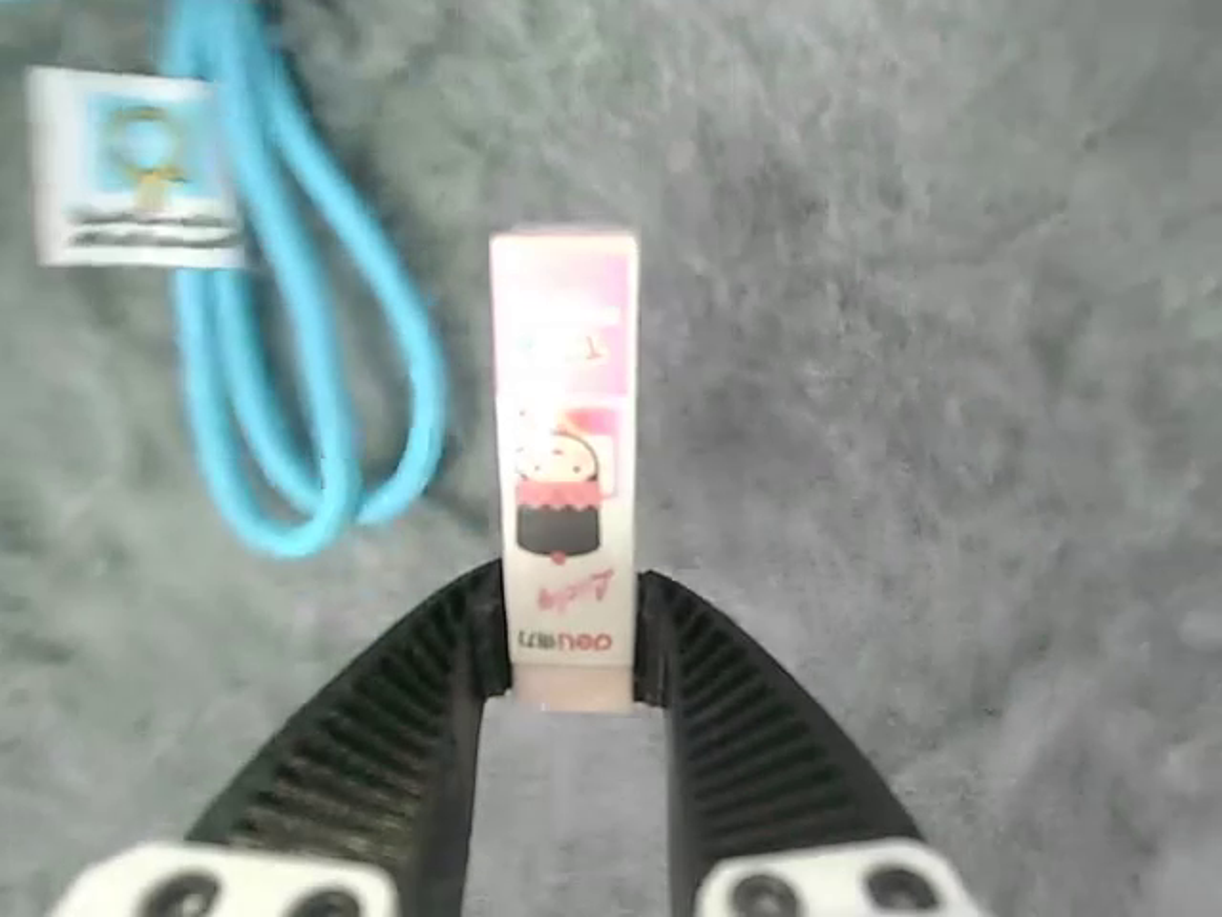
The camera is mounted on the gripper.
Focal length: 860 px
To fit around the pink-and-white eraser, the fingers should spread 0.7 in.
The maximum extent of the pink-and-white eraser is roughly 2.7 in.
